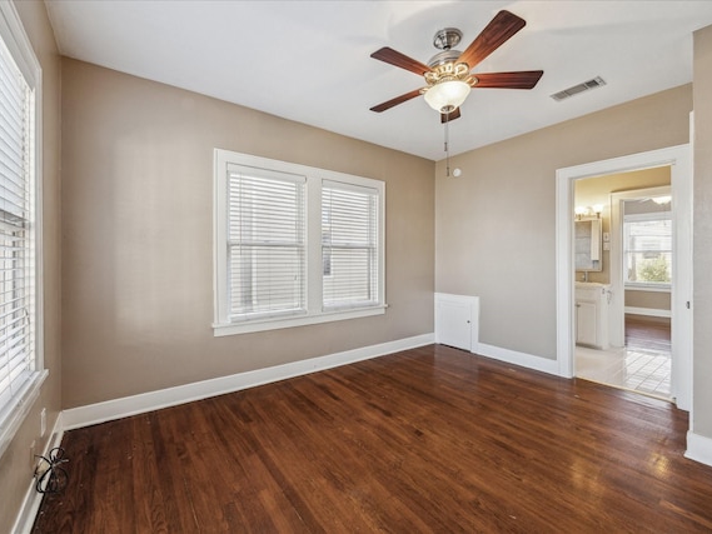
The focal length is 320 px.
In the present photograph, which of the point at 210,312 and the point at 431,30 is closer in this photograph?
the point at 431,30

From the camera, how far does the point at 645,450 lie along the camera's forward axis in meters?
2.25

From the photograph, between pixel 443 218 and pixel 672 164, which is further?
pixel 443 218

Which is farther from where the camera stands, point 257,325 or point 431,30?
point 257,325

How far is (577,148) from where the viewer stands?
343cm

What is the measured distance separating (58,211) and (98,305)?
0.74 meters

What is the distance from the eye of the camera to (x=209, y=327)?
9.58 feet

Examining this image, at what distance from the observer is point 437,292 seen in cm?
486

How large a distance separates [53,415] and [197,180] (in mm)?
2030

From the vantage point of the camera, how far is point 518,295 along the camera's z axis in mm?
3945

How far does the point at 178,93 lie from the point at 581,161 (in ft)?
13.1

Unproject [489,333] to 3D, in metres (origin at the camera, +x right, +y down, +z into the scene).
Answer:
(1.73, 0.86, 4.22)

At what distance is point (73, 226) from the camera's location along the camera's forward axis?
231 cm

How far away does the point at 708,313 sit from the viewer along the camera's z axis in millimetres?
2157

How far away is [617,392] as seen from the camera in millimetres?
3173

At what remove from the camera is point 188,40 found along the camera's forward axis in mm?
2176

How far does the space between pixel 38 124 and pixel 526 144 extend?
4384 millimetres

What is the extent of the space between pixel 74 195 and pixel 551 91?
402 centimetres

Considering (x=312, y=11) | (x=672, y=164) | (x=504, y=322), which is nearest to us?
(x=312, y=11)

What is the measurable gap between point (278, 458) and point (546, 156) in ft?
13.0

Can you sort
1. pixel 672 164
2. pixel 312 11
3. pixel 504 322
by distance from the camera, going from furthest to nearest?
pixel 504 322 > pixel 672 164 > pixel 312 11

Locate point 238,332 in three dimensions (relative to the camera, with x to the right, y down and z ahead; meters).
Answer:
(-1.16, 0.64, 3.08)

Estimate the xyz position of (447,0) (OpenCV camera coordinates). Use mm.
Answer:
(527, -1555, 1883)
